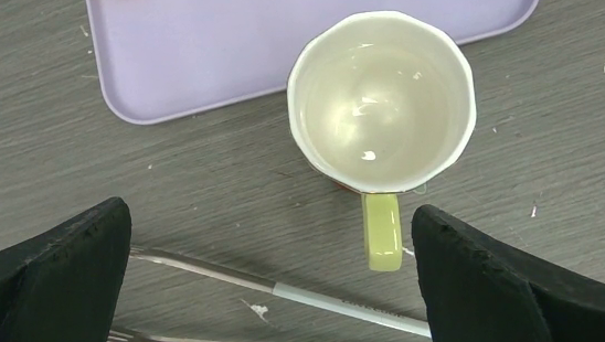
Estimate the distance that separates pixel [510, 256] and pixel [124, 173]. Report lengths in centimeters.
29.6
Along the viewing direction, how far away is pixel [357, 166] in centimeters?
31.7
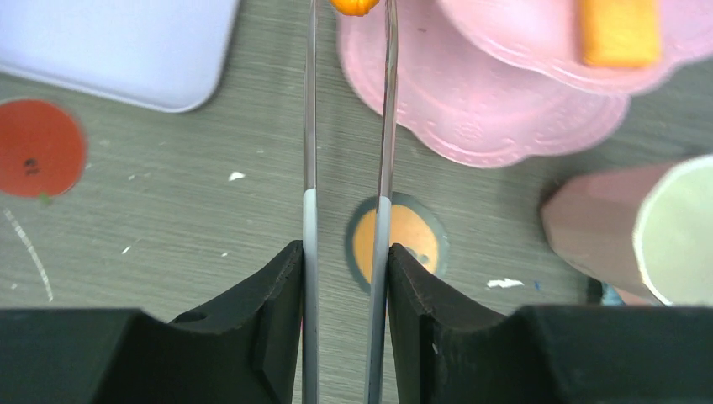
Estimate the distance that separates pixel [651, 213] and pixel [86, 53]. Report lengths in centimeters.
43.4
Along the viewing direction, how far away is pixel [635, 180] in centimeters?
20.1
